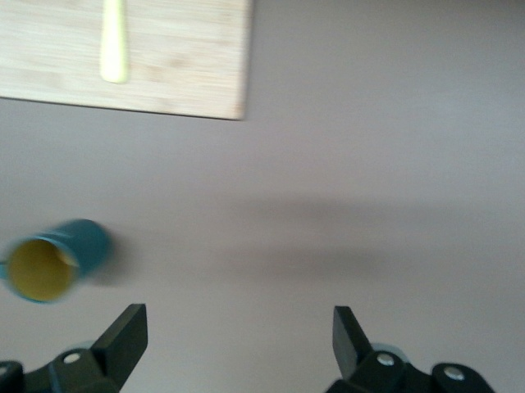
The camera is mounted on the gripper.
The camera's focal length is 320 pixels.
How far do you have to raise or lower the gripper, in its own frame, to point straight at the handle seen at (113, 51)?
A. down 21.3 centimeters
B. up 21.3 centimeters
B.
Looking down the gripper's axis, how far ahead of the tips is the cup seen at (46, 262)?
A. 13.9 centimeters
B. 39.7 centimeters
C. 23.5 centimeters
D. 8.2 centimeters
C.
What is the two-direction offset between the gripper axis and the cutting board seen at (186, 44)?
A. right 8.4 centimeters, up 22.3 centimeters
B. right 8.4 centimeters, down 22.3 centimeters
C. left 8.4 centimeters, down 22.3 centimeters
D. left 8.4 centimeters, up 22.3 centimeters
D.
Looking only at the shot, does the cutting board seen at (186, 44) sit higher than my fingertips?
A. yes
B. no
A.
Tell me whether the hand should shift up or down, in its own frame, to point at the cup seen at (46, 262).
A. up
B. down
B.
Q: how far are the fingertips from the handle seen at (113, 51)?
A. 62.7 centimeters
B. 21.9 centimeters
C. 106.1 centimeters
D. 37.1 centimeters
D.
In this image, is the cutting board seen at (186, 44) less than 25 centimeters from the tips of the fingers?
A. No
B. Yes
A.
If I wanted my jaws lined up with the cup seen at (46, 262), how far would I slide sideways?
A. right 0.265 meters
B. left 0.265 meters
B.
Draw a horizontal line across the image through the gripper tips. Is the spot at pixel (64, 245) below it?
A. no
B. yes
A.
